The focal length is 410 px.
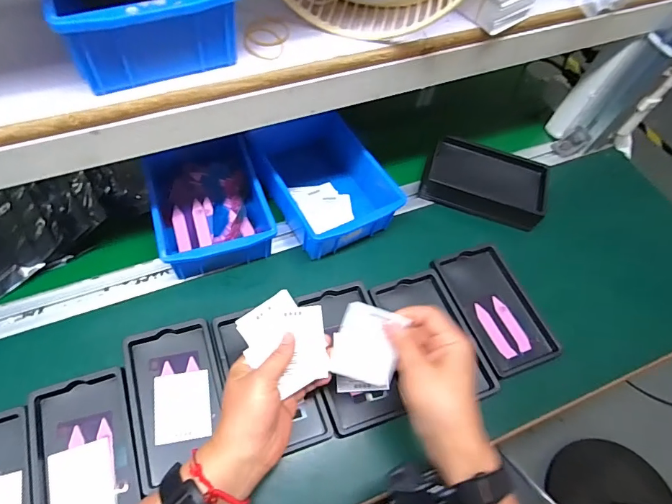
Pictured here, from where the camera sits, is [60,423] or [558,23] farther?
[558,23]

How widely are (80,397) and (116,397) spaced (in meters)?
0.040

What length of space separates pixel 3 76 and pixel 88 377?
0.957 feet

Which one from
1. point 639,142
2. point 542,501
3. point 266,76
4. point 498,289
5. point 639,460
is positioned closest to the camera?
point 266,76

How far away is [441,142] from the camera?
1.977 ft

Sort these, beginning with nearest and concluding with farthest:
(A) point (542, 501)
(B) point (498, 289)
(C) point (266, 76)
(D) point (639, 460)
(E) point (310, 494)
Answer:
(C) point (266, 76), (E) point (310, 494), (B) point (498, 289), (A) point (542, 501), (D) point (639, 460)

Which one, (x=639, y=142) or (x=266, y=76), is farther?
(x=639, y=142)

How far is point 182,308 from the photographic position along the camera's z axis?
488mm

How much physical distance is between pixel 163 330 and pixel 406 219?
0.345m

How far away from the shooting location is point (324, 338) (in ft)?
1.268

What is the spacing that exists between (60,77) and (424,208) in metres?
0.455

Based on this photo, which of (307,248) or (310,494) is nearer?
(310,494)

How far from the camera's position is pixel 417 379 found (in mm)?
354

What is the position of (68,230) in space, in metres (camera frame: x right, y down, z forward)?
(-0.315, -0.025, 0.454)

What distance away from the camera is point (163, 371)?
0.422 metres

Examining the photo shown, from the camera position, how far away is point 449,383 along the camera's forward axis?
1.136 ft

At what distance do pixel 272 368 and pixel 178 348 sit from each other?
156mm

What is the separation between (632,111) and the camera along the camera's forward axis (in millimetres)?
628

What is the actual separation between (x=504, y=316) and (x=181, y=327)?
1.270ft

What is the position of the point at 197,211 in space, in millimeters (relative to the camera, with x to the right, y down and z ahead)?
(-172, -49, 490)

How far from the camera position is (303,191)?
0.560 meters

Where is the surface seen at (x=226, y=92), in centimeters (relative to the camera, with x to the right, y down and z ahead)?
(-9.5, -13.5, 34.6)

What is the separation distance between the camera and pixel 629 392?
110.8 cm
